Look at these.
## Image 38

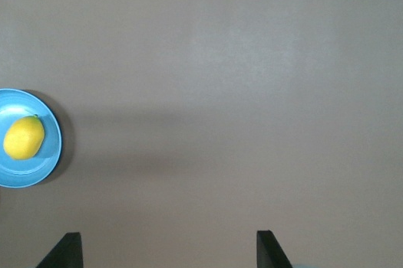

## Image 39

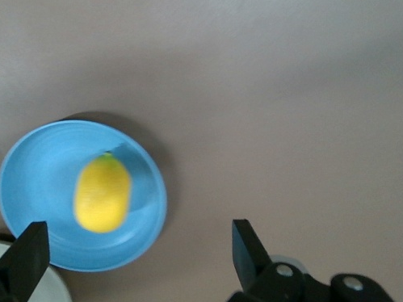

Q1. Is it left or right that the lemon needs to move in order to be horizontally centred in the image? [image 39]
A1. Right

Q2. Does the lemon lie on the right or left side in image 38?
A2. Left

